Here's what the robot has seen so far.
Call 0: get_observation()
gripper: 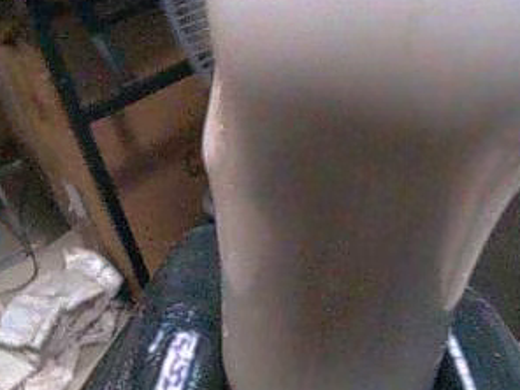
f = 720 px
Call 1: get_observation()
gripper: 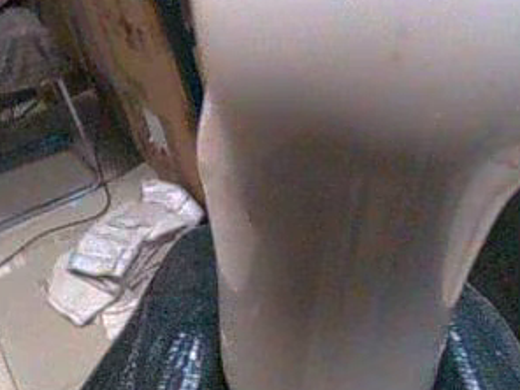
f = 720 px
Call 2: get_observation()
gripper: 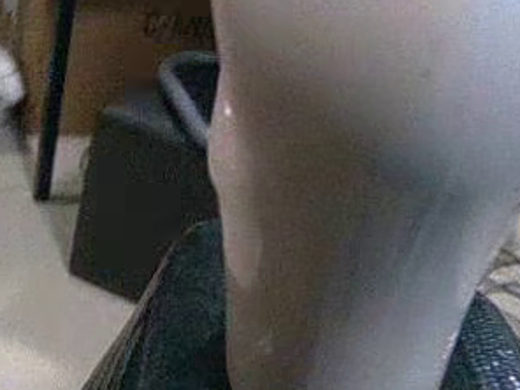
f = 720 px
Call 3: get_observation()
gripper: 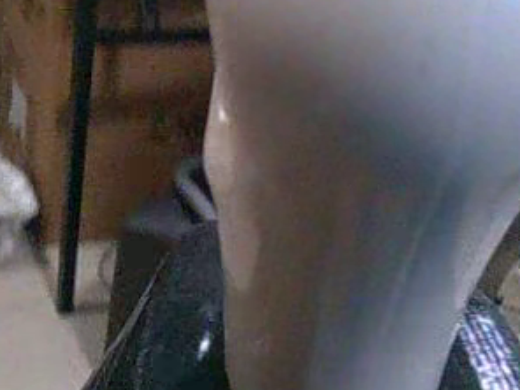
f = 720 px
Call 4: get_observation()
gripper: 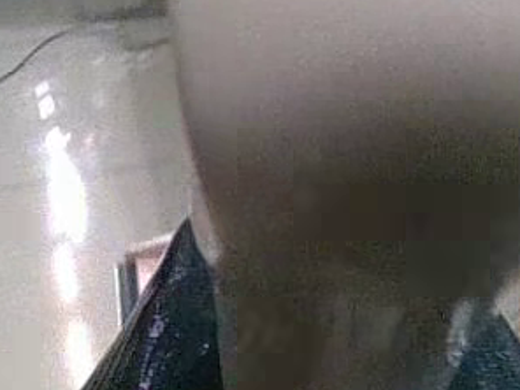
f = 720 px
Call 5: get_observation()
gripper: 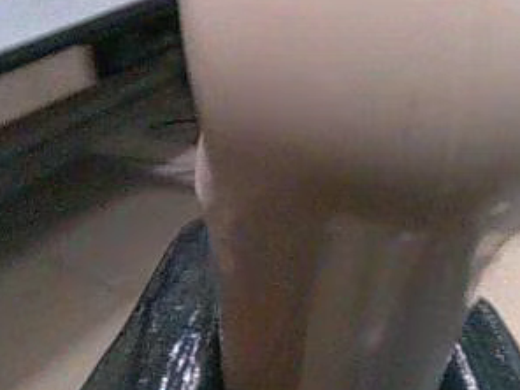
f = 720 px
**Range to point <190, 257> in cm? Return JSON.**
{"value_cm": 7.3}

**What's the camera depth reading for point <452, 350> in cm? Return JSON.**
{"value_cm": 6.1}

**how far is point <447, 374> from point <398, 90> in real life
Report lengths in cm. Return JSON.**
{"value_cm": 2.7}

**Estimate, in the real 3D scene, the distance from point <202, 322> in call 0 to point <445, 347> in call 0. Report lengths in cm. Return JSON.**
{"value_cm": 2.2}

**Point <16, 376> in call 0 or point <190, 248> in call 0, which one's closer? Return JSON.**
{"value": "point <190, 248> in call 0"}

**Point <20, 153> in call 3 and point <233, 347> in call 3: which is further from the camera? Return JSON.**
{"value": "point <20, 153> in call 3"}

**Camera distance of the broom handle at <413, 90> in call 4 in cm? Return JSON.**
{"value_cm": 5.5}

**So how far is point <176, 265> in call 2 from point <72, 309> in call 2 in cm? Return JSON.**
{"value_cm": 95.8}

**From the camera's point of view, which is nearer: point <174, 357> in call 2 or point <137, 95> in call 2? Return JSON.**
{"value": "point <174, 357> in call 2"}

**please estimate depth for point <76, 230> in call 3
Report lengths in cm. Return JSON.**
{"value_cm": 105.4}

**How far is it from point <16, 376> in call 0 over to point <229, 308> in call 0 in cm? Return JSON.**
{"value_cm": 128.1}

